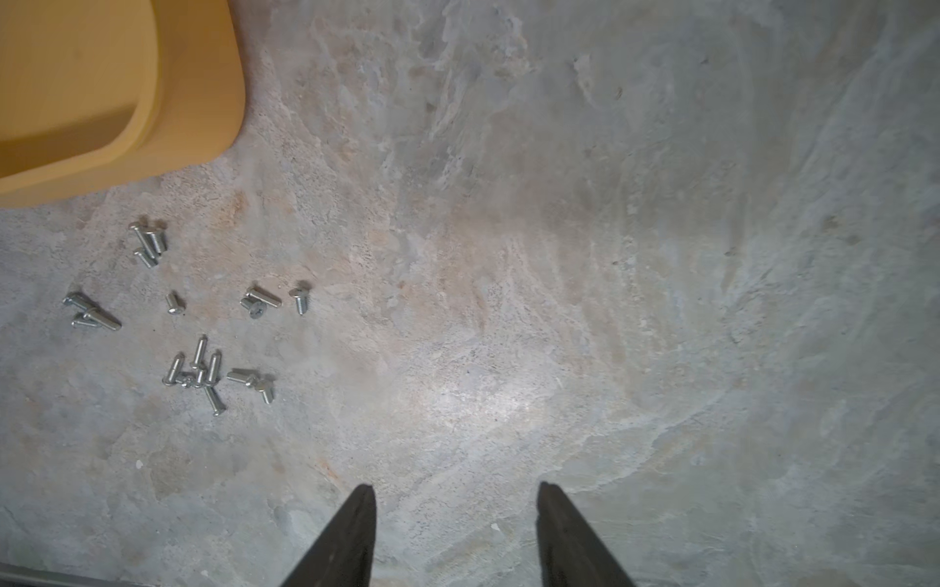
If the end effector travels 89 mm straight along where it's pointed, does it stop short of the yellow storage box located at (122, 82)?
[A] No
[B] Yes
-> B
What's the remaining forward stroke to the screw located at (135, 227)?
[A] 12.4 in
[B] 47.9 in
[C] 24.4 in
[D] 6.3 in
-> D
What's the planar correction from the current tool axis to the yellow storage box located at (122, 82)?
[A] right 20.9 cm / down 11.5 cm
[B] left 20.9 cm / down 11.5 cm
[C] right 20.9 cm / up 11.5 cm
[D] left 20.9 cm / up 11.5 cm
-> D
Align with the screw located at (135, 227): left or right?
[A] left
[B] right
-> A
